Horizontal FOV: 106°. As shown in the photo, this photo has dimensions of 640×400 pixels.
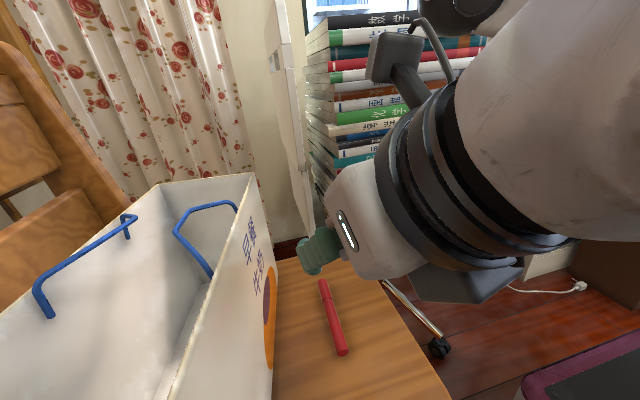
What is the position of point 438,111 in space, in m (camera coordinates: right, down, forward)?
(0.039, -0.029, 0.080)

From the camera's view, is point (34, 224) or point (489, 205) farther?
point (34, 224)

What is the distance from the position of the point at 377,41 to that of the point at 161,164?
0.884m

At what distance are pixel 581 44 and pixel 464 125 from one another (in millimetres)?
24

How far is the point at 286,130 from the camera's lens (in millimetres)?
525

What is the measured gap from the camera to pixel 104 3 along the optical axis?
0.580m

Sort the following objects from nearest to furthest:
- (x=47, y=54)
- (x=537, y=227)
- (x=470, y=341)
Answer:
(x=537, y=227) < (x=47, y=54) < (x=470, y=341)

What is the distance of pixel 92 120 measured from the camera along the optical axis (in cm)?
69.4

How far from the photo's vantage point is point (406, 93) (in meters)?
0.118

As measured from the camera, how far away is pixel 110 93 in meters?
0.667

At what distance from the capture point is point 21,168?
26.8 cm

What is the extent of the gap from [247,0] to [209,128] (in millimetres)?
397

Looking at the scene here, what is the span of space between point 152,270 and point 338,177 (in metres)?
0.322

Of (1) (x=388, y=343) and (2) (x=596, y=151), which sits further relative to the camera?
(1) (x=388, y=343)

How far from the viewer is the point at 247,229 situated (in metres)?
0.272

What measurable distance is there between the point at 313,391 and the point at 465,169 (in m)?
0.313

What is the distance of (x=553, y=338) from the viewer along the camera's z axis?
0.748 meters

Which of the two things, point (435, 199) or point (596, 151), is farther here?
point (435, 199)

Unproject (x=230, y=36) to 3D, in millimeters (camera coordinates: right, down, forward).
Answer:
(-278, -508, 757)

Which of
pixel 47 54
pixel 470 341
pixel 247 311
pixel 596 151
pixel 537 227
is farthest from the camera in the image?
pixel 470 341

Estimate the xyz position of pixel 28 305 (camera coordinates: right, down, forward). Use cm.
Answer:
(-20.8, 7.5, 17.4)

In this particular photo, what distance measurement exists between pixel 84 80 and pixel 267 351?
33.28 inches

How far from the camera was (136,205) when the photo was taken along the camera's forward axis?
0.298 metres
